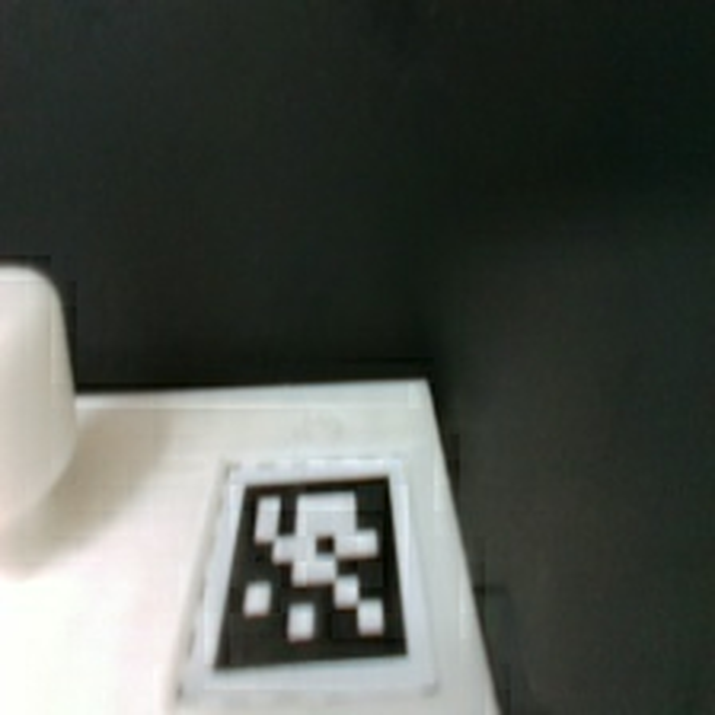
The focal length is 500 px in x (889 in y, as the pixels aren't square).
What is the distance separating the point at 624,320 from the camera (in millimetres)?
104

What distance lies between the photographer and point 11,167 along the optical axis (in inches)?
3.64
